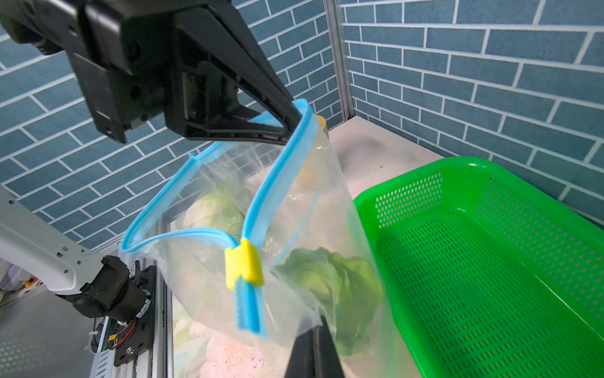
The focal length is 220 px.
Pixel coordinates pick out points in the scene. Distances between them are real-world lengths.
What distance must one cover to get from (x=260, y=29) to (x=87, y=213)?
2.217 feet

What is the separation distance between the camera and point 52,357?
1.541ft

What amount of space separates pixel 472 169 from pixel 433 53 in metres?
0.251

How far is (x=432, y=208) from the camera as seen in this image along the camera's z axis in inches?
17.24

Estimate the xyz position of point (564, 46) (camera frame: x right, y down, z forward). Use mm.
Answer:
(366, -185, 309)

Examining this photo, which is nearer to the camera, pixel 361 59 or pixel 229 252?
pixel 229 252

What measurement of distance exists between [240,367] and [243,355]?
1.6 cm

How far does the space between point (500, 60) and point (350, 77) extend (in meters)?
0.442

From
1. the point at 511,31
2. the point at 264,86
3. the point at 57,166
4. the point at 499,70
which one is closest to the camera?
the point at 264,86

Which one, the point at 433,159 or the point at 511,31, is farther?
the point at 433,159

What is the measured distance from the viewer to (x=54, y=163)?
0.553 metres

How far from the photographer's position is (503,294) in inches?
12.53

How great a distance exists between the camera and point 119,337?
0.442 m

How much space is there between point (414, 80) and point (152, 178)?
754 millimetres

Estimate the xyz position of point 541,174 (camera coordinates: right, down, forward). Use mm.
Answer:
(436, -25, 395)

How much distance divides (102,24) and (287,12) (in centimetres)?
65.9

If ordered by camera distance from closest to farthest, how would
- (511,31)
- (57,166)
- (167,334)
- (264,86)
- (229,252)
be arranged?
(229,252) → (264,86) → (511,31) → (167,334) → (57,166)

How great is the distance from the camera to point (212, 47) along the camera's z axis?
4.28 inches

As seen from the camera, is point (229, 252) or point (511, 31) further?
point (511, 31)

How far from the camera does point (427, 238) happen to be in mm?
410

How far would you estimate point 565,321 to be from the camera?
0.913ft

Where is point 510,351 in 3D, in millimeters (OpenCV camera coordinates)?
(271, 197, 273)

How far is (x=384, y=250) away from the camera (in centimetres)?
42.0
